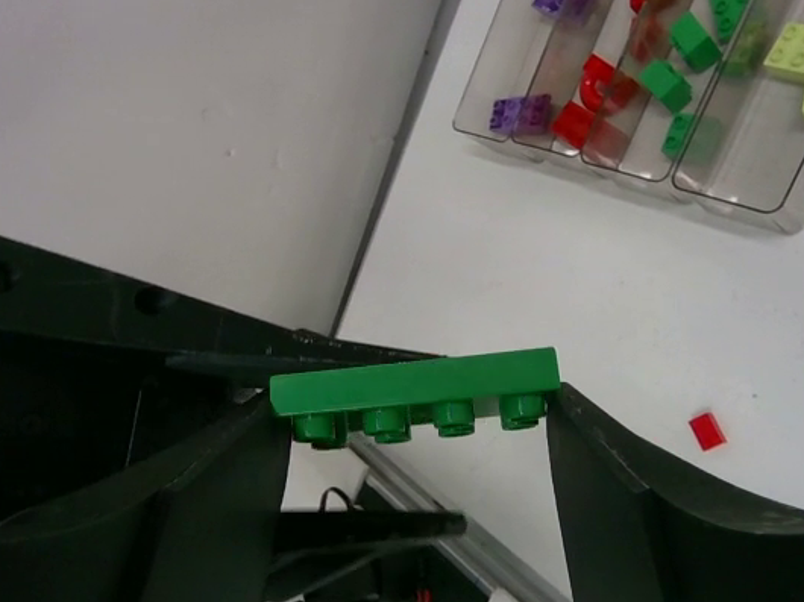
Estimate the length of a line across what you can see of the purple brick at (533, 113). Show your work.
Physical size: about 3.3 cm
Endpoints: (533, 96), (533, 134)
Apparent size = 134 - 96 = 38 px
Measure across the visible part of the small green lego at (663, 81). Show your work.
Physical size: about 4.3 cm
Endpoints: (648, 66), (687, 105)
Apparent size = sqrt((687 - 648)^2 + (105 - 66)^2) = 55 px
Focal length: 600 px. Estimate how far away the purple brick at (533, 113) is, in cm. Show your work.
Depth = focal length * physical size / apparent size = 600 * 3.3 / 38 = 52.1 cm
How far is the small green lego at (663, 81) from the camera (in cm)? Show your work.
Depth = focal length * physical size / apparent size = 600 * 4.3 / 55 = 46.9 cm
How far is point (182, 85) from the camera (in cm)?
60.5
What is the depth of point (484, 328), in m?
0.59
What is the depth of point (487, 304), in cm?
59.4
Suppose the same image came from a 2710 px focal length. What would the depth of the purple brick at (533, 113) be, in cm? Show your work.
Depth = focal length * physical size / apparent size = 2710 * 3.3 / 38 = 235.3 cm
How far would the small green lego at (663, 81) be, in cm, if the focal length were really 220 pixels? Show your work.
Depth = focal length * physical size / apparent size = 220 * 4.3 / 55 = 17.2 cm
